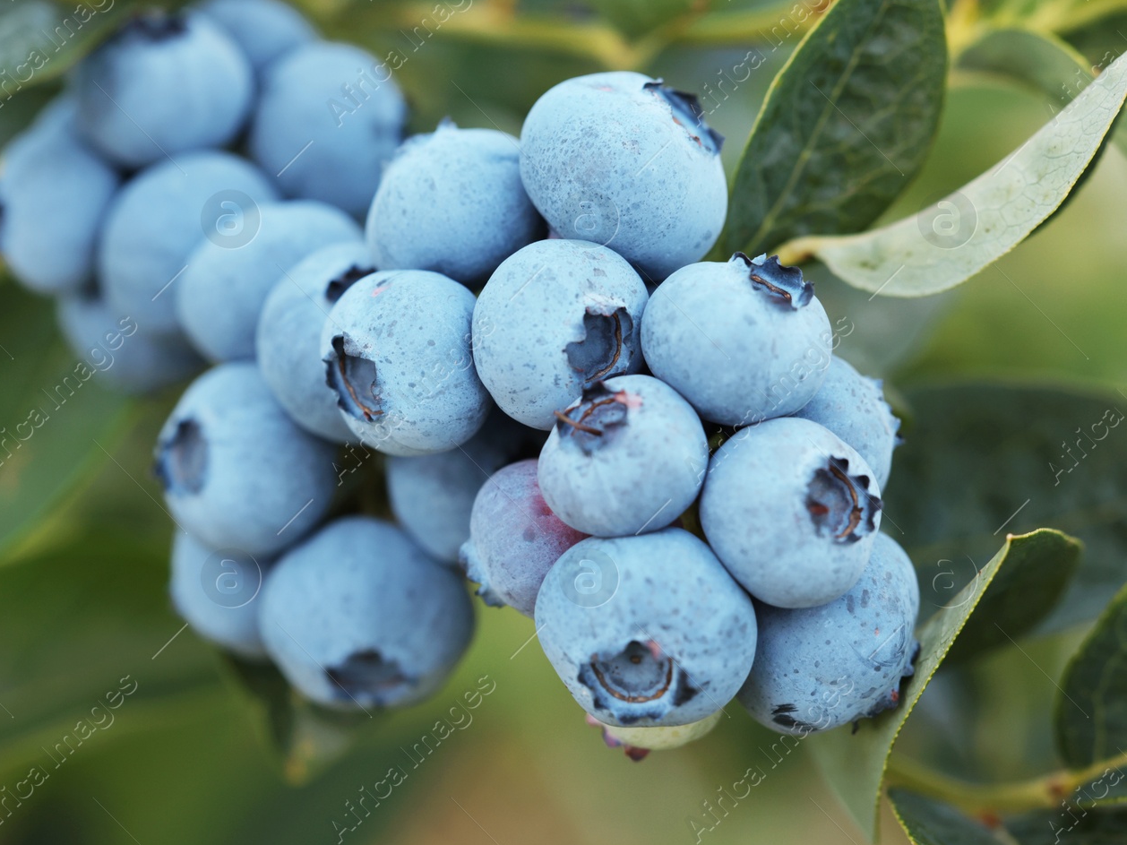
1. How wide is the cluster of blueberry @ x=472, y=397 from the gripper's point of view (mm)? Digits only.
54
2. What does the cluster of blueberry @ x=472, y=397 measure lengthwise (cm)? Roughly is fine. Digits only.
8
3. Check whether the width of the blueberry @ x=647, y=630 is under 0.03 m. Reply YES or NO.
YES
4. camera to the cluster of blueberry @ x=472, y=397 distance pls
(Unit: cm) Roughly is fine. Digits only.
10
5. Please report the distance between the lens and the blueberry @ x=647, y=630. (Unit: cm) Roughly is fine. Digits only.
9
